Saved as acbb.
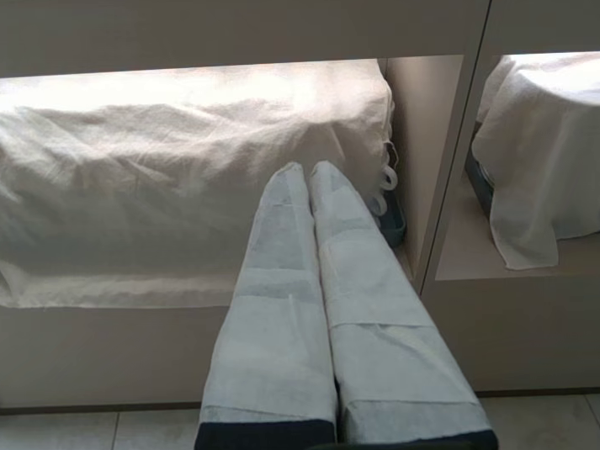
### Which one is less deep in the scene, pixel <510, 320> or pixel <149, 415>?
pixel <510, 320>

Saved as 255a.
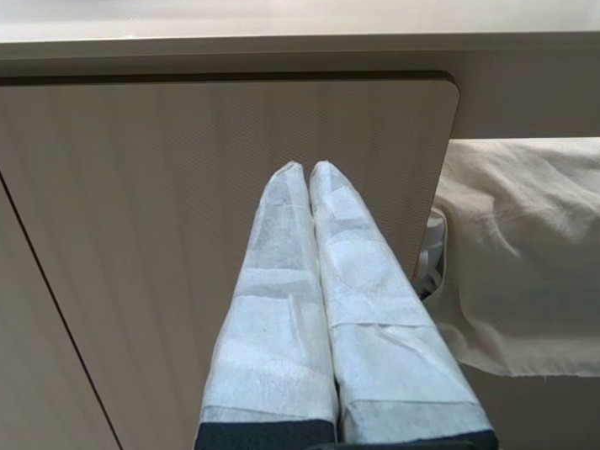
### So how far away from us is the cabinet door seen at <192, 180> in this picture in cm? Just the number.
50

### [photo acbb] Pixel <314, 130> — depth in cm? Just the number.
80

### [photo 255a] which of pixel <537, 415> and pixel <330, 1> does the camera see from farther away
pixel <537, 415>

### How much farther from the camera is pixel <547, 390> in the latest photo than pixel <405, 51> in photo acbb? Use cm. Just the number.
26

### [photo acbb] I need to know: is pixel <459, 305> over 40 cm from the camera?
Yes.

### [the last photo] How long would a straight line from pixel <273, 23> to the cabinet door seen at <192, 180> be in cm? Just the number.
16

